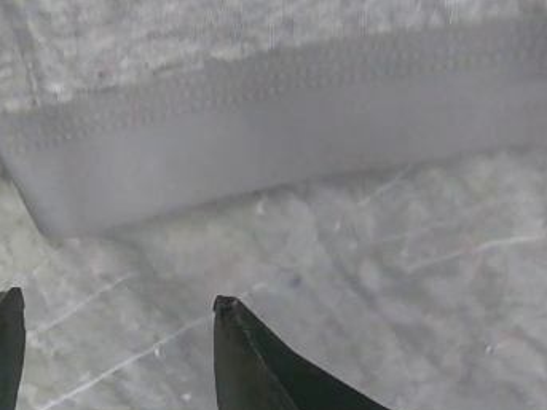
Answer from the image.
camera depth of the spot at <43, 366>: 195 millimeters
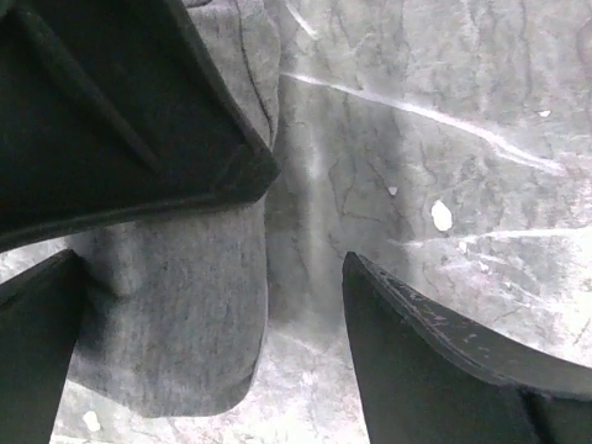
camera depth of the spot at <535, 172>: 151 millimeters
